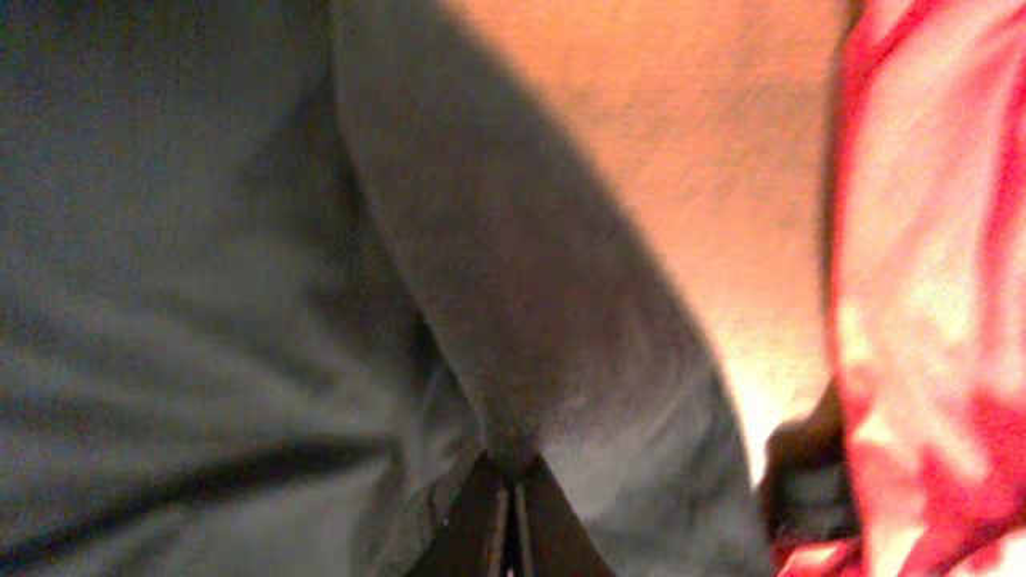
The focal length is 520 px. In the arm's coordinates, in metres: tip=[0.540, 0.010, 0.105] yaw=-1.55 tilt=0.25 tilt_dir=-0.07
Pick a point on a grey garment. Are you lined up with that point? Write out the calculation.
Grey garment: at (241, 422)
Spot straight below the gripper: (503, 332)
Offset right in the picture: about -0.099 m
Offset up in the picture: about -0.034 m
Picture right, in the arm's axes = (cos(yaw), sin(yaw)) = (cos(-1.55), sin(-1.55)) = (0.021, -1.000)
Picture up, in the arm's axes = (-sin(yaw), cos(yaw)) = (1.000, 0.021)
Move = offset right * picture right + offset up * picture up = -0.099 * (0.021, -1.000) + (-0.034) * (1.000, 0.021) = (-0.036, 0.098) m
Goal = tip + move = (0.540, 0.010) + (-0.036, 0.098) = (0.504, 0.108) m
Distance to move = sqrt((-0.036)^2 + 0.098^2) = 0.104 m
Lined up (within 0.02 m)? 0.104 >= 0.02, so no
